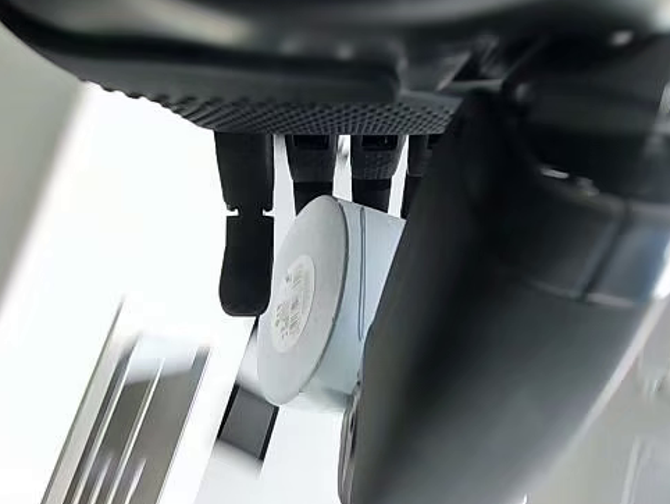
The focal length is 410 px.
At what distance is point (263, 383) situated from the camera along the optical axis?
12.9 cm

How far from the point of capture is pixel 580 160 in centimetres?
4.3

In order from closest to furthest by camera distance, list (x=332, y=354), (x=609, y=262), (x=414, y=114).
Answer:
(x=609, y=262)
(x=414, y=114)
(x=332, y=354)

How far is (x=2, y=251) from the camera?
0.146 m

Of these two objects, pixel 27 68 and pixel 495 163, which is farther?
pixel 27 68

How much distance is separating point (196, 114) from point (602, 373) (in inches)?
2.95

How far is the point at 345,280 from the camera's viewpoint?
107 mm

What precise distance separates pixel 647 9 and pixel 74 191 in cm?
17.8

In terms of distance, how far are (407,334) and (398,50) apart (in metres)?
0.036

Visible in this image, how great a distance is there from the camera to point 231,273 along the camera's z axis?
13.0 cm

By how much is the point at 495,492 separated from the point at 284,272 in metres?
0.088

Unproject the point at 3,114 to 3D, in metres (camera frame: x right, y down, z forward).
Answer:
(-0.121, -0.050, 0.152)

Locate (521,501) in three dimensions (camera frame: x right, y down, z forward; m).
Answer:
(0.032, 0.043, 0.071)

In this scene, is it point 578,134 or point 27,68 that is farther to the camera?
point 27,68

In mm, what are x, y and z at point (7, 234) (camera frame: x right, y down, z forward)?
(-115, -6, 147)

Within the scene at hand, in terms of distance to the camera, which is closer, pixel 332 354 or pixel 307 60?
pixel 307 60

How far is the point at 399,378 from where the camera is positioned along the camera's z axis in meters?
0.061

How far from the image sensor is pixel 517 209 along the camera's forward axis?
0.142 feet

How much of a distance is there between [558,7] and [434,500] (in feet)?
0.242

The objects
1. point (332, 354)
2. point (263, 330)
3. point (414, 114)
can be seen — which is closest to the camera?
point (414, 114)

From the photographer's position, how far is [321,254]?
0.389ft

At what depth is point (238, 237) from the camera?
0.431 feet
